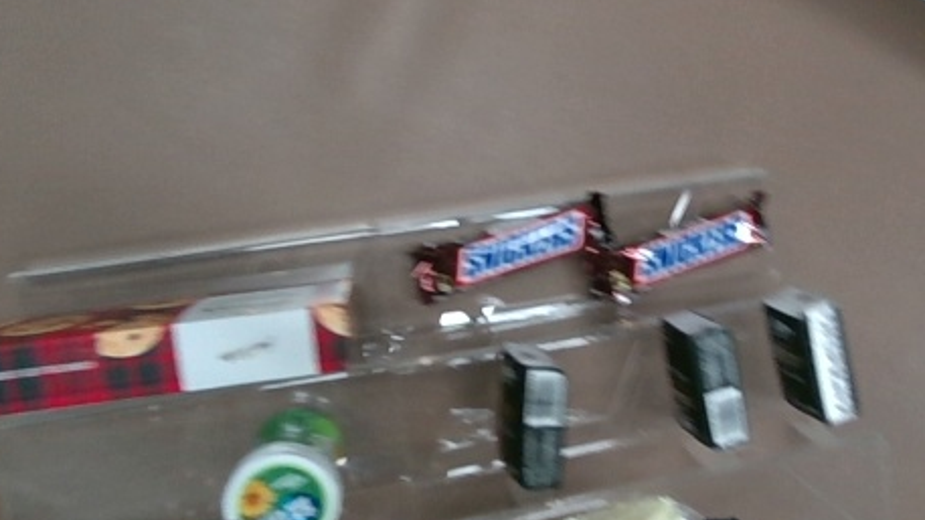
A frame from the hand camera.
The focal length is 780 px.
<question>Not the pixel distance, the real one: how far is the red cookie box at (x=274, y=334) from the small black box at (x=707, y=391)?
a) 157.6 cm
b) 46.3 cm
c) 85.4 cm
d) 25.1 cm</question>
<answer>d)</answer>
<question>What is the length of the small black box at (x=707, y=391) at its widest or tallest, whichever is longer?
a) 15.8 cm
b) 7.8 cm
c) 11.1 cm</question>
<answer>b)</answer>
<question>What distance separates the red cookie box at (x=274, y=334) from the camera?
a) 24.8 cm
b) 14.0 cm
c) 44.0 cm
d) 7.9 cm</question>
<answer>c)</answer>
